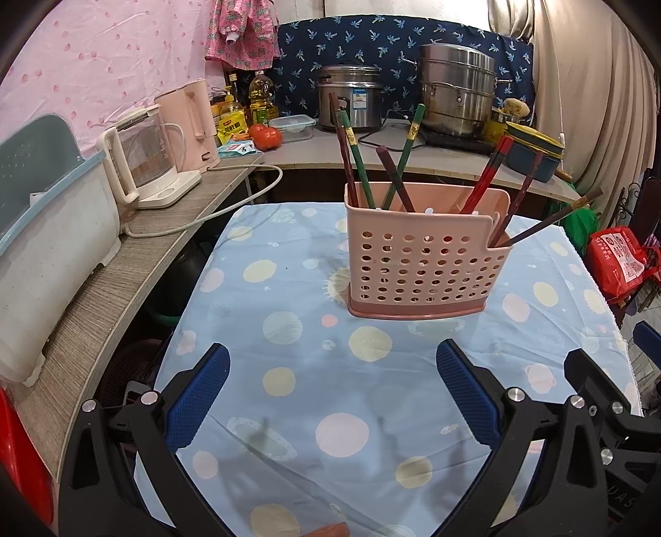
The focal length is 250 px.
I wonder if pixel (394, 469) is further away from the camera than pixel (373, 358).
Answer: nope
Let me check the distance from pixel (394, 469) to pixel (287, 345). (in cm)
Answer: 17.7
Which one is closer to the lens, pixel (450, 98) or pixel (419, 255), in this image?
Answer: pixel (419, 255)
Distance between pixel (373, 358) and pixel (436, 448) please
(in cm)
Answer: 12.1
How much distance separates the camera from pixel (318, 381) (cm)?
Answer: 24.2
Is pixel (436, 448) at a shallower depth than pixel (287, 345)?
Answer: yep
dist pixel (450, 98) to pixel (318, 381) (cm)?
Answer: 82.0
